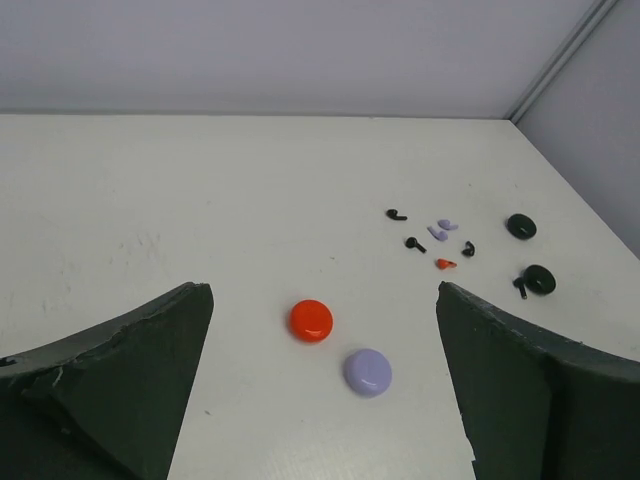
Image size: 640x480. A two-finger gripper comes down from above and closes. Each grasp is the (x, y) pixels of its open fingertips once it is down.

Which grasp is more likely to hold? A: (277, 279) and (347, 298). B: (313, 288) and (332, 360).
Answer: B

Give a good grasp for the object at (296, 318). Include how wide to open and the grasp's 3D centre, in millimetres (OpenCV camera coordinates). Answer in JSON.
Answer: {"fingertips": [[282, 307], [335, 341]], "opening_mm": 69, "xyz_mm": [-13, 90, 438]}

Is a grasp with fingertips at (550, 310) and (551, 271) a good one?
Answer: No

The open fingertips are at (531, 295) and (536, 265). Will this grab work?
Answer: Yes

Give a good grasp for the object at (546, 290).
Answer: [[520, 264], [553, 300]]

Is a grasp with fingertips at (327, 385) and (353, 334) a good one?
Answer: No

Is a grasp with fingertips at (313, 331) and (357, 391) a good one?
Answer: No

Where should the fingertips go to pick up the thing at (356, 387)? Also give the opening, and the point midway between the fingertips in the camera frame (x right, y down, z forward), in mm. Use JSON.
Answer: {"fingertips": [[344, 348], [388, 401]], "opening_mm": 71, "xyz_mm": [49, 141, 421]}

